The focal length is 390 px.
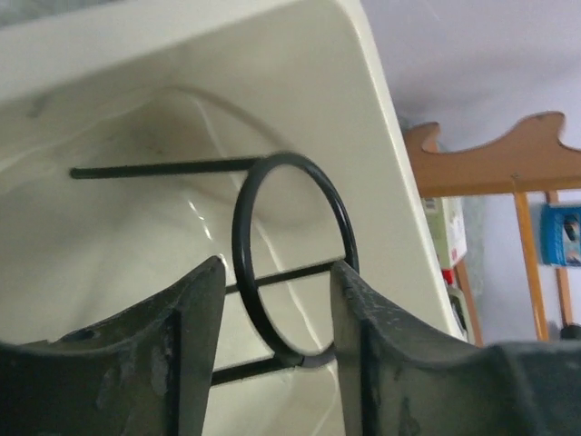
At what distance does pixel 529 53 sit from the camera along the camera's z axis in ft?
1.18

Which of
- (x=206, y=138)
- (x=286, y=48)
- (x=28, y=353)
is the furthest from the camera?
(x=206, y=138)

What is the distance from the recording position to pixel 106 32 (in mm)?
81

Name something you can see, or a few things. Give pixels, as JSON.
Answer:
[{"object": "ring", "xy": [241, 246]}]

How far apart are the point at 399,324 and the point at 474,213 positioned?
677 millimetres

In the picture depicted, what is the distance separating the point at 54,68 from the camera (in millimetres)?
73

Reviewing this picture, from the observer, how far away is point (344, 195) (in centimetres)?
20.0

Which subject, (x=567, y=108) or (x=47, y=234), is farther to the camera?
(x=567, y=108)

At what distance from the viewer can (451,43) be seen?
349mm

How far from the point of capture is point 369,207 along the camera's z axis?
19.6cm

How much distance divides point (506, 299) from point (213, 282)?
29.98 inches

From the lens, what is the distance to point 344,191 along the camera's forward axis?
199 mm

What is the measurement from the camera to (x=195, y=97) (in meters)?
0.21

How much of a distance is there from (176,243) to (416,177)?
0.23 metres

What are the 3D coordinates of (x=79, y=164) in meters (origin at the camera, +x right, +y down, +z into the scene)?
(-0.112, -0.028, 0.207)

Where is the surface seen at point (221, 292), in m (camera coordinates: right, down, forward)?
(-0.025, 0.027, 0.141)

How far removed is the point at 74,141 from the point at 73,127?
0.03 meters

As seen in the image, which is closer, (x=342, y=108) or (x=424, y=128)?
(x=342, y=108)
